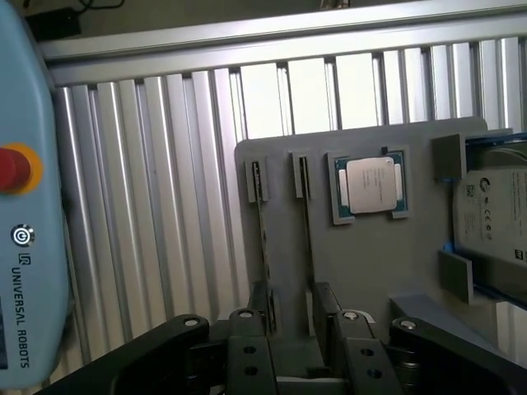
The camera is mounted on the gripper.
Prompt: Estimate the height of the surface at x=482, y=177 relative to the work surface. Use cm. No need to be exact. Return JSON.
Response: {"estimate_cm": 5}

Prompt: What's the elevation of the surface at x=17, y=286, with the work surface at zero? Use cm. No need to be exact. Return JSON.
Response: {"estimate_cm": 4}

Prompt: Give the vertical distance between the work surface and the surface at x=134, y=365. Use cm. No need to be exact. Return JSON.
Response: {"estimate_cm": 20}

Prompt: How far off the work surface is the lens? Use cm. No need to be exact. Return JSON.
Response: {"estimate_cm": 28}

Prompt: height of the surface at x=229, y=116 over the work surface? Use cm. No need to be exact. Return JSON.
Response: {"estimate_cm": 0}

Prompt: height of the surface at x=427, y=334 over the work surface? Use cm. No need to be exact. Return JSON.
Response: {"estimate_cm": 18}

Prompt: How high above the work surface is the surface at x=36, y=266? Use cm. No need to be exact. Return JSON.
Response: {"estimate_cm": 4}

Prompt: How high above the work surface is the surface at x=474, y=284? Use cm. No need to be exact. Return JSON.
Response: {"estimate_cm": 4}

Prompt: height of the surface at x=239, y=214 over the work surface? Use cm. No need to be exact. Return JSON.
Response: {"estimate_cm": 0}

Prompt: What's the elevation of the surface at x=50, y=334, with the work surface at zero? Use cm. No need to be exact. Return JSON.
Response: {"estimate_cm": 4}

